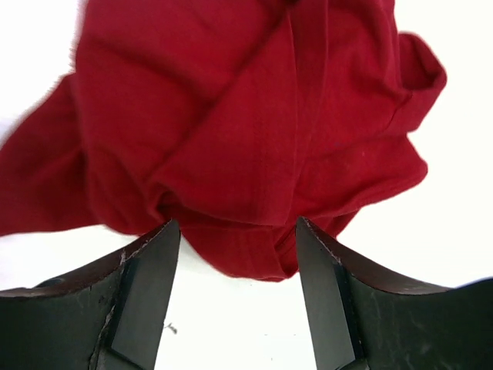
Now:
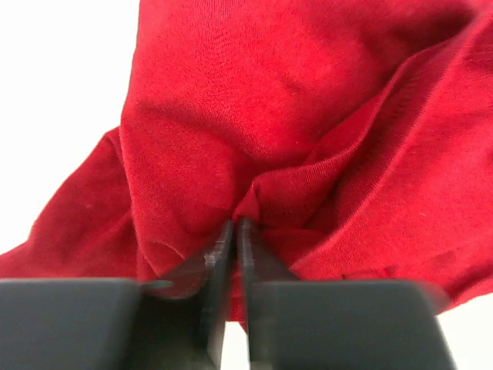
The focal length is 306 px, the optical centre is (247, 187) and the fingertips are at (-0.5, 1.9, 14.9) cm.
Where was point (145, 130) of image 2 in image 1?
[92, 58]
